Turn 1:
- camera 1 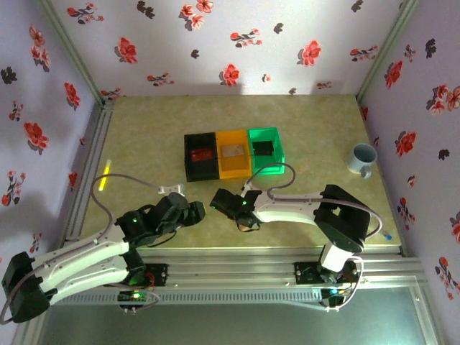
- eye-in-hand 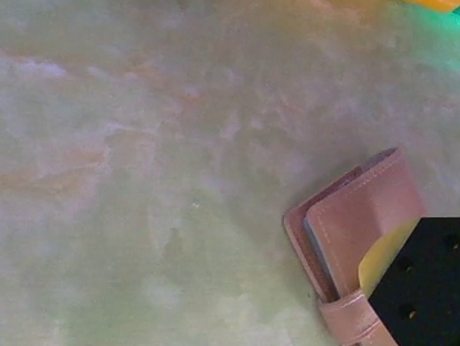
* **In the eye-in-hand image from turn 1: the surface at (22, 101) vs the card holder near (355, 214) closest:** The surface at (22, 101)
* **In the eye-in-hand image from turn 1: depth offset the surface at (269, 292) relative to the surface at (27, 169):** 48 mm
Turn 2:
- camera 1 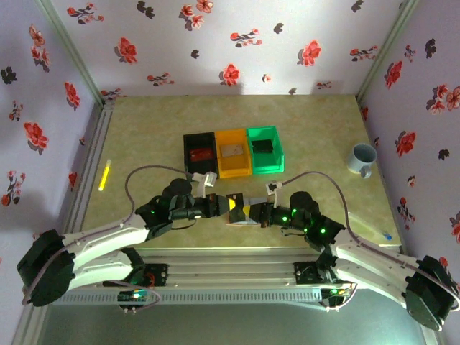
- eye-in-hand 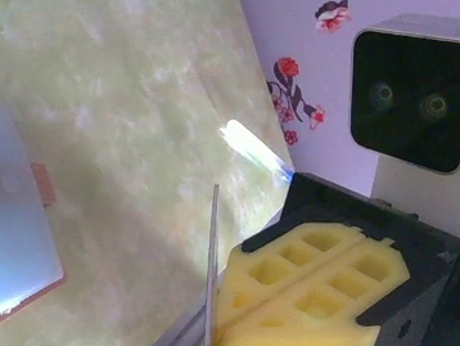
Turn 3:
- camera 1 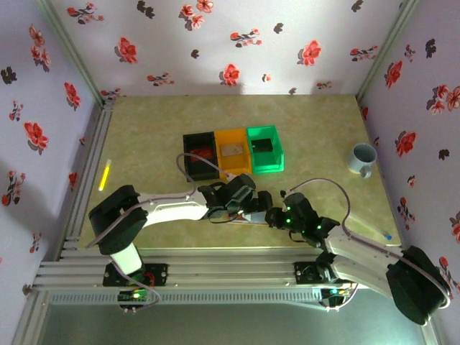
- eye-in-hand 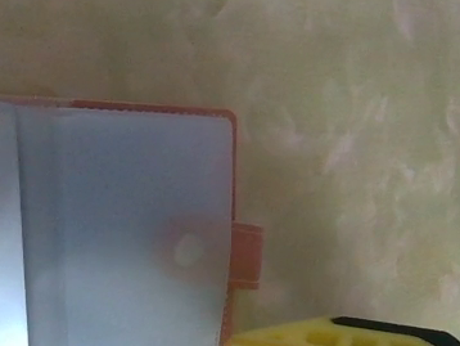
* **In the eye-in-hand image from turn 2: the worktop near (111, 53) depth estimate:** 376 mm
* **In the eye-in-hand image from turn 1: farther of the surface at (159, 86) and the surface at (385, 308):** The surface at (159, 86)
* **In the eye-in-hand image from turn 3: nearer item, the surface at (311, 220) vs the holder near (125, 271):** The holder near (125, 271)
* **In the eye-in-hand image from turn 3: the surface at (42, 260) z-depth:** 125 mm
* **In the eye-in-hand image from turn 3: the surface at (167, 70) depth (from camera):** 161 mm
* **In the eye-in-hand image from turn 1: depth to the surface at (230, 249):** 217 mm
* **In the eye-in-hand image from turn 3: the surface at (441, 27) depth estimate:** 259 mm
